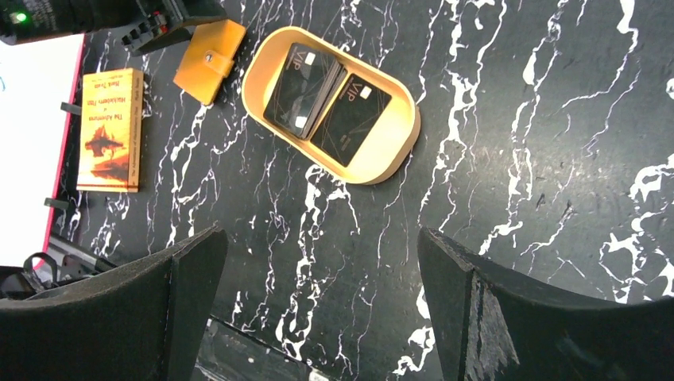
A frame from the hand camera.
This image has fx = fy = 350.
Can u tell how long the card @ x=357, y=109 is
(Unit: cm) 8
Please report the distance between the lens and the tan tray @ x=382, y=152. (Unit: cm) 34
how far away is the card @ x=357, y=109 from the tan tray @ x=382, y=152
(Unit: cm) 5
